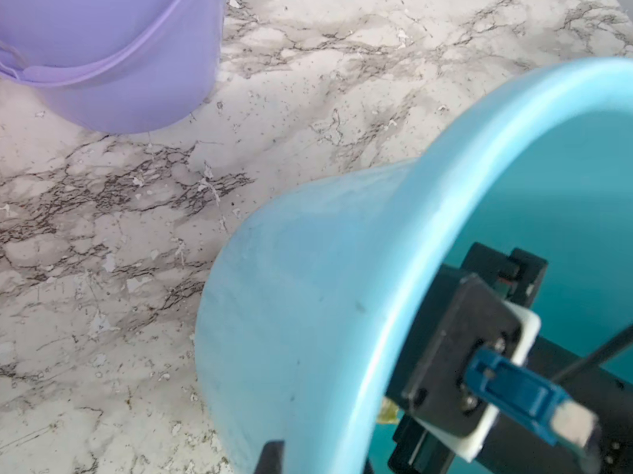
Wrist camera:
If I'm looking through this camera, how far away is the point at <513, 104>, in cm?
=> I'd say 7.5 cm.
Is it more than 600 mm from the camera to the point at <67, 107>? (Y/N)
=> N.
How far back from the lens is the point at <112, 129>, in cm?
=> Its depth is about 29.8 cm.
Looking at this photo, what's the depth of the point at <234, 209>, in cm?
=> It's about 31.5 cm away.
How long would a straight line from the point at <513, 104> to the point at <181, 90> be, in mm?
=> That's roughly 261 mm.
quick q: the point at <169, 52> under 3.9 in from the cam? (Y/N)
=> N.
